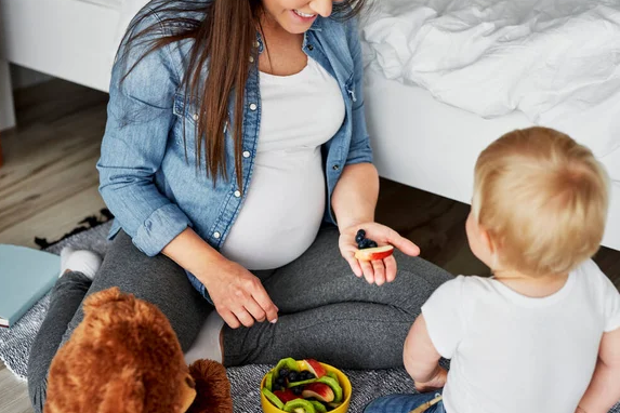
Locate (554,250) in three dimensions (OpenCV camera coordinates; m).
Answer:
(0.28, 0.05, 0.88)

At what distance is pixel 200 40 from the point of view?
1225 mm

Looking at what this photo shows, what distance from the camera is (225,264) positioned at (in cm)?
124

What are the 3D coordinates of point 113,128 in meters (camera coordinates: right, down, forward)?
(-0.32, -0.13, 1.27)

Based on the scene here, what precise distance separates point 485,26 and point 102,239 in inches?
40.0

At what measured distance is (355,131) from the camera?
152 cm

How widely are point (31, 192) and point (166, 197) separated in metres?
0.91

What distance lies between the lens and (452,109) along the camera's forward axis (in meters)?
1.59

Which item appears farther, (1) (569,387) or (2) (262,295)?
(2) (262,295)

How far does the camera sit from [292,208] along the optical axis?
4.46 ft

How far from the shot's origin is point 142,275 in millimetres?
1260

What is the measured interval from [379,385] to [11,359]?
0.70m

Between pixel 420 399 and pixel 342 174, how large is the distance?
18.8 inches

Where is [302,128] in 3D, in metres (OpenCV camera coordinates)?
(-0.01, -0.14, 1.35)

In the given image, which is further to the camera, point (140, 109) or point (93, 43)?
point (93, 43)

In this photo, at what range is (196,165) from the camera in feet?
4.25

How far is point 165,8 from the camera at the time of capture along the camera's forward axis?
1265mm

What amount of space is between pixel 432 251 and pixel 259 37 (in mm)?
865

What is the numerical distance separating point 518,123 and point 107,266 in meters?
0.83

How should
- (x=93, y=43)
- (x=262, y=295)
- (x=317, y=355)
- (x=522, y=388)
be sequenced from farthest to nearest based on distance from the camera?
1. (x=93, y=43)
2. (x=317, y=355)
3. (x=262, y=295)
4. (x=522, y=388)

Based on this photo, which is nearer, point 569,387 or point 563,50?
point 569,387

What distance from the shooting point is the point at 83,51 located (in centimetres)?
210

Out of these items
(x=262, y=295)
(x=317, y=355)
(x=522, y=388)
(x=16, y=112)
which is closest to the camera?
(x=522, y=388)
